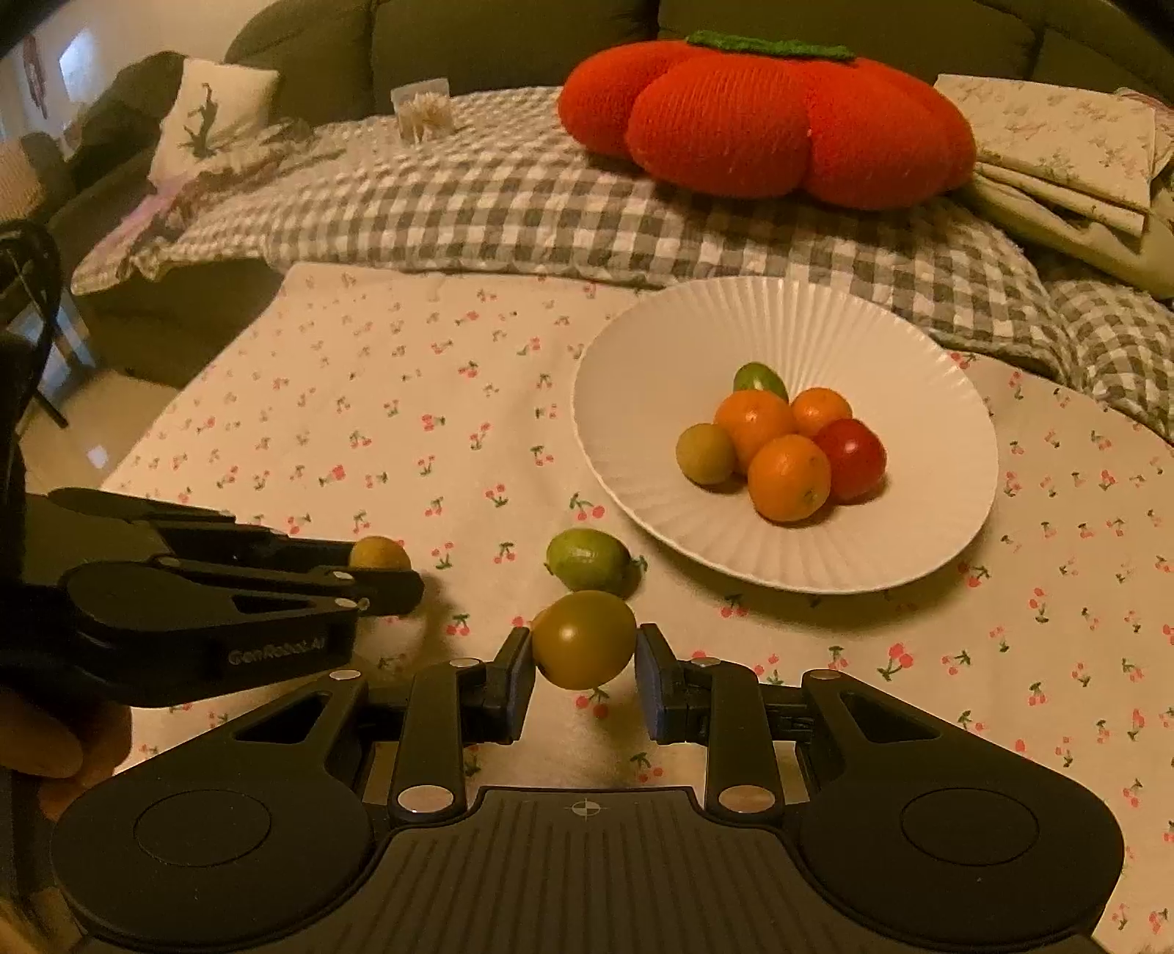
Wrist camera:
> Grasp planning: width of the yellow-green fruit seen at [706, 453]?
2.6 cm.
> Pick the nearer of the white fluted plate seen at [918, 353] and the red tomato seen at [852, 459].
The red tomato.
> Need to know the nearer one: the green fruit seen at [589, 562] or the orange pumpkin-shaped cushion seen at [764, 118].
The green fruit.
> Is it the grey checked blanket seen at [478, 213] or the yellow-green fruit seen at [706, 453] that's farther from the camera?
The grey checked blanket.
